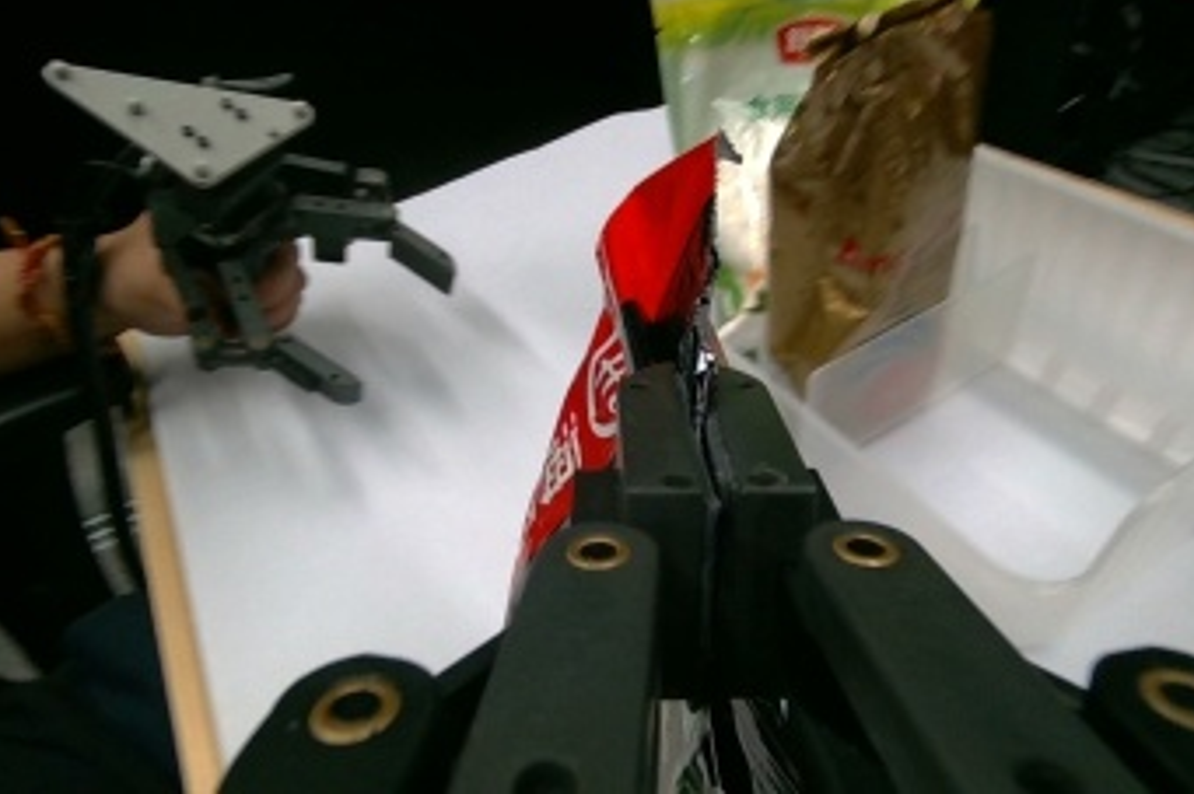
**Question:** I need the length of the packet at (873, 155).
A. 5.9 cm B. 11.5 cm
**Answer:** B. 11.5 cm

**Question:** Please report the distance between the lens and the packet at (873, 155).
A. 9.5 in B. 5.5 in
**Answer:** A. 9.5 in

